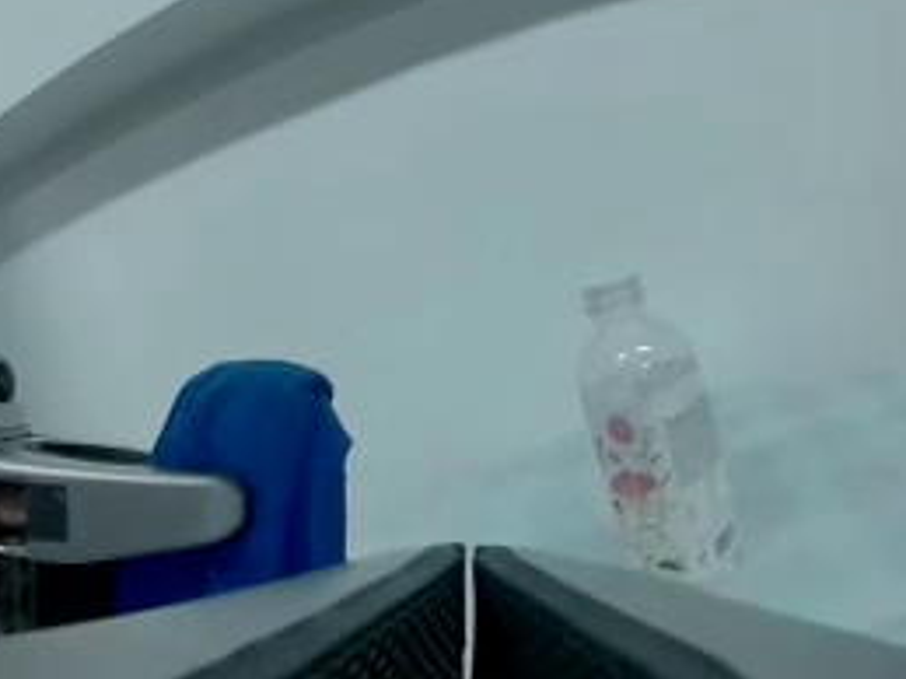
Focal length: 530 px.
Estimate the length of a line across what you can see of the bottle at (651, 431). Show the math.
Real size: about 8.1 cm
Opposite edges: (594, 449), (712, 414)
Size in pixels = sqrt((712 - 594)^2 + (449 - 414)^2) = 123 px
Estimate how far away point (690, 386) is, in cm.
32.8
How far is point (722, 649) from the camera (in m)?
0.06
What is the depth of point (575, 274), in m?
0.72
